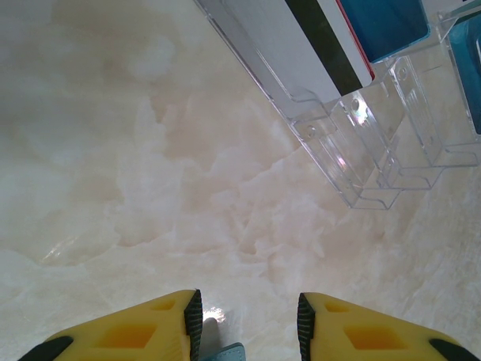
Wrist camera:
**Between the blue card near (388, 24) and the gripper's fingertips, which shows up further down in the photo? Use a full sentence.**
In the photo, the gripper's fingertips appear further down.

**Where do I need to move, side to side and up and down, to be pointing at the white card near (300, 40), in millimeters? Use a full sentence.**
To point right at the white card near (300, 40), I need to shift 25 millimeters to the right and 72 millimeters up.

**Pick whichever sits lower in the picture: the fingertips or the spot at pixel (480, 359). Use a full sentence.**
In the picture, the spot at pixel (480, 359) appears lower than the fingertips.

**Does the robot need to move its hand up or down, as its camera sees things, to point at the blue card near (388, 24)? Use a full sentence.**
To line up on the blue card near (388, 24), the camera view shows the gripper should go up.

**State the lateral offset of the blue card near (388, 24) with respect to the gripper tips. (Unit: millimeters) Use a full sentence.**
The lateral offset of the blue card near (388, 24) from the gripper fingertips is 67 millimeters to the right.

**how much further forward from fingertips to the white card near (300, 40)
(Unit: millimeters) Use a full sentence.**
To be level with the white card near (300, 40), the gripper must still advance 109 millimeters.

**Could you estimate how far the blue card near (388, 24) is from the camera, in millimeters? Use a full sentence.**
The camera sees the blue card near (388, 24) at a depth of 151 millimeters.

